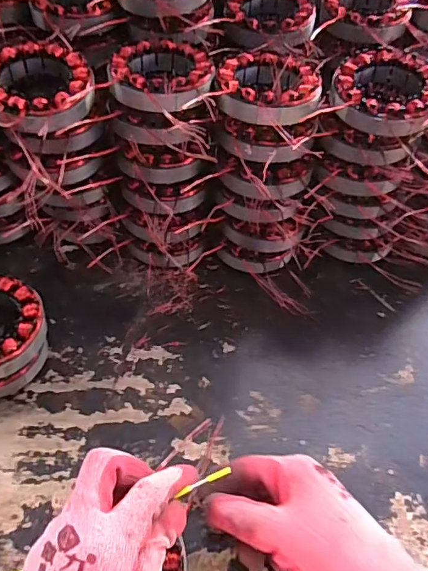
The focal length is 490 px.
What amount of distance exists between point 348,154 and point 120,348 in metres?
0.266

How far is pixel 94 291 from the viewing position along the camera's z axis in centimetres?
48.1

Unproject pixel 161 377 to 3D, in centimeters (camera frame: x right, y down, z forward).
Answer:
(-4.6, 8.0, 43.2)

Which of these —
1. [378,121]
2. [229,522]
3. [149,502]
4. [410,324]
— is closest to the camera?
[149,502]

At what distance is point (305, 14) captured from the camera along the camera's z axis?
1.488ft

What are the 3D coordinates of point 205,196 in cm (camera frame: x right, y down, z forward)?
(-0.9, -8.5, 46.5)

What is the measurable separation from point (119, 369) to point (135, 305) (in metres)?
0.068

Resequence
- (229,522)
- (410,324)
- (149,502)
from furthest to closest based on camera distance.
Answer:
(410,324), (229,522), (149,502)

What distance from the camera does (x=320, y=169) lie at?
0.441 meters

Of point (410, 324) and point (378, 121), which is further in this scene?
point (410, 324)

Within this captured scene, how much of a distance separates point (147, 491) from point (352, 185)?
304 millimetres

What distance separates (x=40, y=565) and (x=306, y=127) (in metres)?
0.358

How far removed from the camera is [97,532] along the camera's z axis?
0.265 meters

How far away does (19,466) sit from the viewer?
378 mm

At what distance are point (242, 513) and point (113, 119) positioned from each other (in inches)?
12.35

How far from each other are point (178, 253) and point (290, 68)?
197 millimetres

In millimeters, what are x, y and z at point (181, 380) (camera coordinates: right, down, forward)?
(-28, 82, 431)

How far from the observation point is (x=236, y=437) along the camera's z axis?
0.404m

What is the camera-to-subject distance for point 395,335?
0.474 metres

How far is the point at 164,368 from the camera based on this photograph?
438 mm

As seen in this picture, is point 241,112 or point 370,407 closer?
point 241,112

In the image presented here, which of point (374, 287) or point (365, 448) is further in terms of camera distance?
point (374, 287)

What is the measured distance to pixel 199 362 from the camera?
0.443 m
